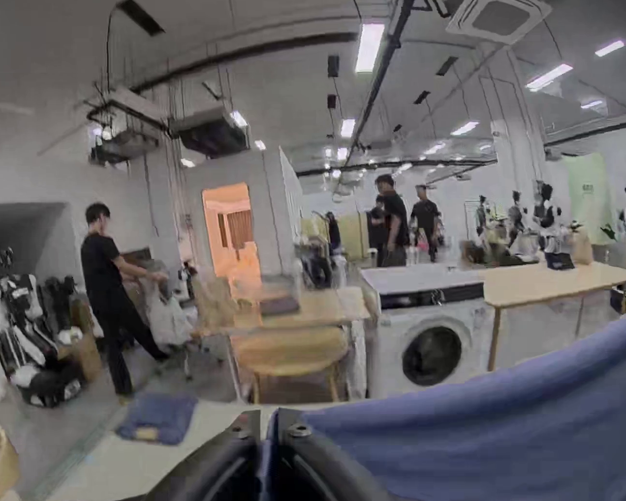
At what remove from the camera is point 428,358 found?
1.33 m

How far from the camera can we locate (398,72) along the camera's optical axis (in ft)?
21.26

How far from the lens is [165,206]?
5.34 meters

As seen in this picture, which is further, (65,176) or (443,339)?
(65,176)

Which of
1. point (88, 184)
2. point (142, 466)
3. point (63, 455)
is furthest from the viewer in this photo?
point (88, 184)

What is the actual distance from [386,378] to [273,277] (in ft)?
16.39

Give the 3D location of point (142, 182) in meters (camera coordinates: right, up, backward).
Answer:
(-3.676, 1.638, -5.225)

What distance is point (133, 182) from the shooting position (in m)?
5.08

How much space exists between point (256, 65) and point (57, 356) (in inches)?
265.13

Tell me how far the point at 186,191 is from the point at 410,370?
19.981 ft

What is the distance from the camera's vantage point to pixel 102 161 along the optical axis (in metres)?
4.46

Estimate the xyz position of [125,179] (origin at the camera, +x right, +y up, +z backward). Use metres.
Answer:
(-3.859, 1.658, -4.845)

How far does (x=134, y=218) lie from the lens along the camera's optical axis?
495.2 cm

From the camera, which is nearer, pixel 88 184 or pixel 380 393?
pixel 380 393

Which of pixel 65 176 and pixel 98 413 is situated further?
pixel 65 176

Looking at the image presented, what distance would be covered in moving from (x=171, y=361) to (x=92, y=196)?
3620 millimetres

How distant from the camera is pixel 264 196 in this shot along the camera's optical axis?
240.26 inches

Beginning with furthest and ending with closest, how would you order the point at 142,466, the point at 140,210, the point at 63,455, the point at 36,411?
the point at 140,210 > the point at 36,411 > the point at 63,455 > the point at 142,466

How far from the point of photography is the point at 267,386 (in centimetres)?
190.6

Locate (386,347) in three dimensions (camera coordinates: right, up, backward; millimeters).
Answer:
(374, -457, -1276)

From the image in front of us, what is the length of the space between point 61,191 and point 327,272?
435.1 centimetres

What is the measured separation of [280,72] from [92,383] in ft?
23.88

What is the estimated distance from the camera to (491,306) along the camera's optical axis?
4.095ft
